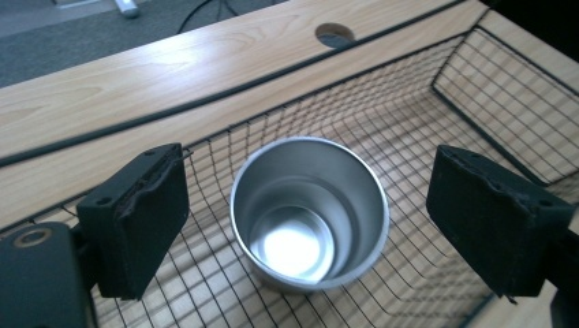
| the empty cup at x=309, y=213 camera range | 21.1 cm. |
| the spot at pixel x=365, y=193 depth estimate | 16.8 cm. |
| depth at the spot at pixel x=343, y=29 | 37.3 cm. |
| nearer item, the spot at pixel x=30, y=182 vs the spot at pixel x=114, y=101 | The spot at pixel x=30, y=182. |
